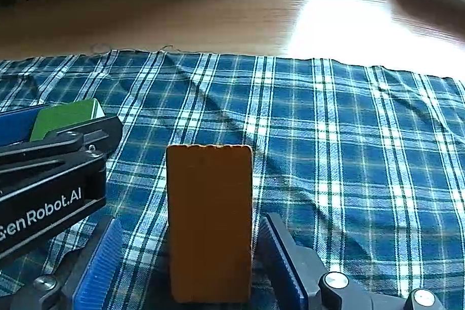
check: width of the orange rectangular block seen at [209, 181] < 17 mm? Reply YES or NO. NO.
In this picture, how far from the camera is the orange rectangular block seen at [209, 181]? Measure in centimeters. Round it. Approximately 10 cm.
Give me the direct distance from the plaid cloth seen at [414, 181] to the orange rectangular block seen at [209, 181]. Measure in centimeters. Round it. Approximately 11 cm.
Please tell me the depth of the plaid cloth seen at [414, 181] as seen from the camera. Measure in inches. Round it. Approximately 5 in.
